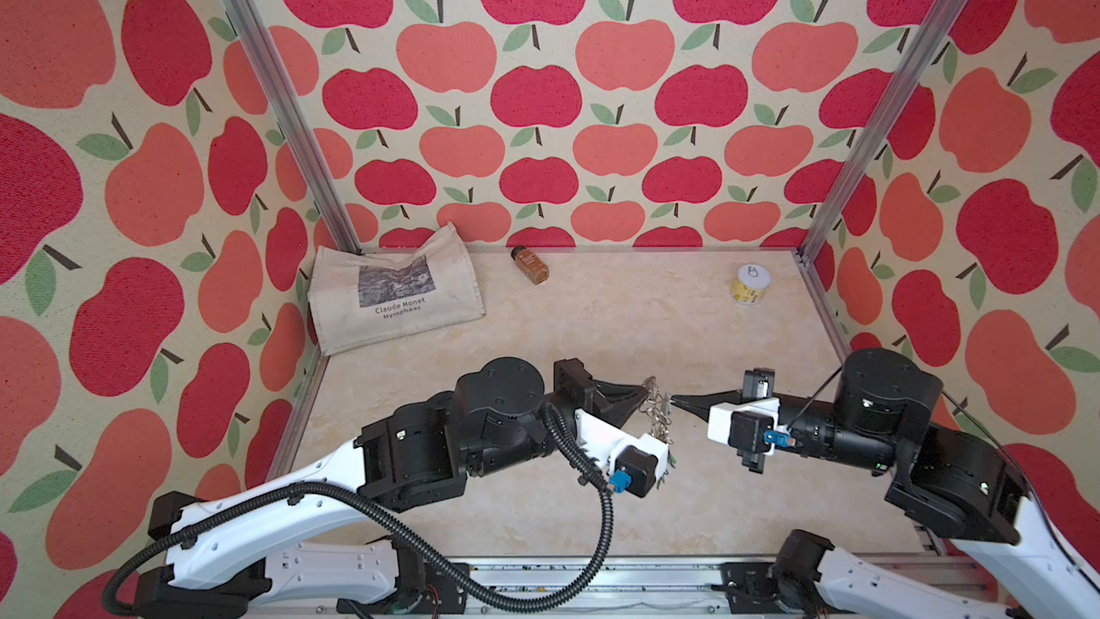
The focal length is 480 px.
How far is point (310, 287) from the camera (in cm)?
103.6
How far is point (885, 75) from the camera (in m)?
0.930
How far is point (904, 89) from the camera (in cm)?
91.3
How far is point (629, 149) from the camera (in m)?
1.074
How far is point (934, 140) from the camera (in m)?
0.866
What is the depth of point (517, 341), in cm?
107.3
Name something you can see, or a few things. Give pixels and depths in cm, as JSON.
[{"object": "small amber bottle", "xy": [530, 264], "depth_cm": 116.1}, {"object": "beige printed tote bag", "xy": [358, 301], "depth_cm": 103.3}]
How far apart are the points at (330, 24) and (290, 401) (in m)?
0.745
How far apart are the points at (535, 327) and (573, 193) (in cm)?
33.8
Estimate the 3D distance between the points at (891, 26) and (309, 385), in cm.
135.4
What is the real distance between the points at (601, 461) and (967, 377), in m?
0.721
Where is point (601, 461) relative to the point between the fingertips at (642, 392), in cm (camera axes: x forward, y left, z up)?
-11.0, 5.8, -4.0
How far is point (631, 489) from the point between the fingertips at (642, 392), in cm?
14.4
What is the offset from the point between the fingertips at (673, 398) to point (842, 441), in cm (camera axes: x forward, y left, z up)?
-9.6, -13.3, -1.9
